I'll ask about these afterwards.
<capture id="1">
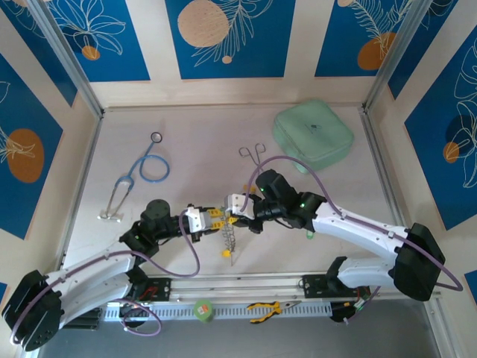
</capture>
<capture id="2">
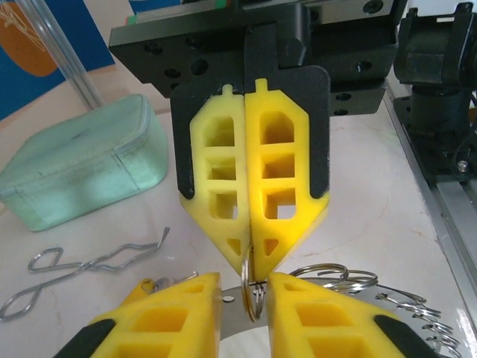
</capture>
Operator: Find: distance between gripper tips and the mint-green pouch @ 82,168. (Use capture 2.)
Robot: 41.6 cm
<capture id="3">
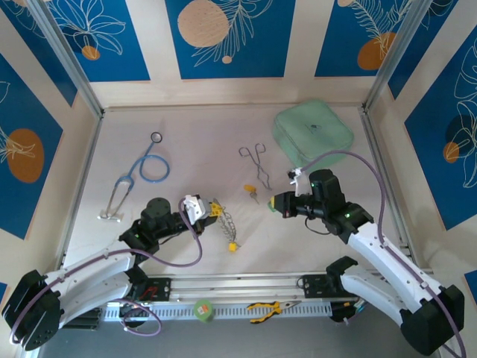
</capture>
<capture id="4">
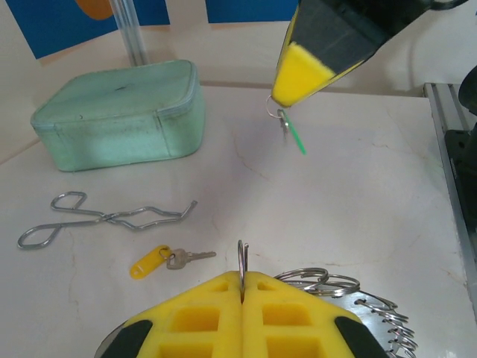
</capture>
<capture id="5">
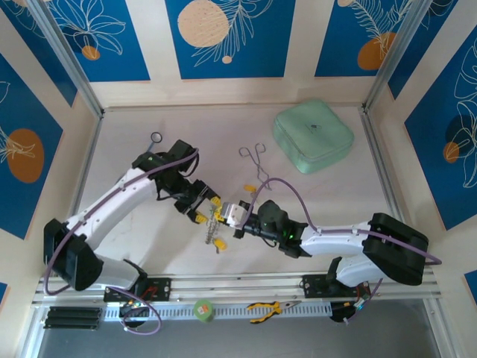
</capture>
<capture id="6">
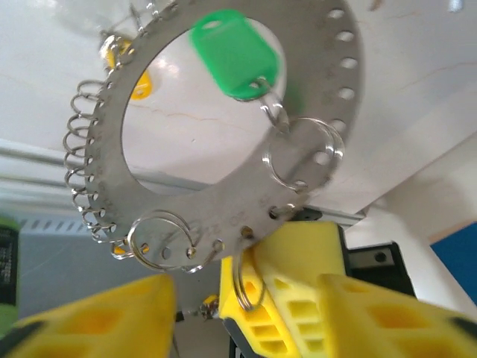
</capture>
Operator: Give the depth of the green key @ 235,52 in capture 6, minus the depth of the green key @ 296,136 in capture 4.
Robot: -38.7 cm
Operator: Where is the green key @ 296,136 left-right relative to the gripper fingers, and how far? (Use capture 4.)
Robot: 9.0 cm to the right
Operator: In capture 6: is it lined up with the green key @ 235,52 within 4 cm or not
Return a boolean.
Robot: false
